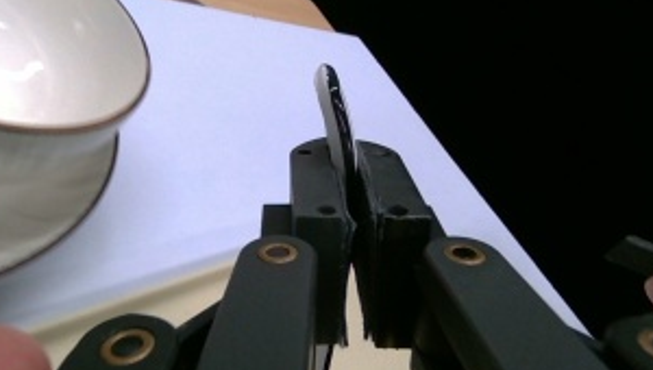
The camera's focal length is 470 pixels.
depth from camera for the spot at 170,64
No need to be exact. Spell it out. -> Thirty-two centimetres.
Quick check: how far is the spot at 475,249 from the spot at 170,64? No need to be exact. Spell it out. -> Twenty-nine centimetres.
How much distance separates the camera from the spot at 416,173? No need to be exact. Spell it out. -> Forty-eight centimetres.
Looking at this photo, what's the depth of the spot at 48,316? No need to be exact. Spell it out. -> Eighteen centimetres.
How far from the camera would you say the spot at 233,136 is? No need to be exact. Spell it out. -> Thirty-two centimetres.
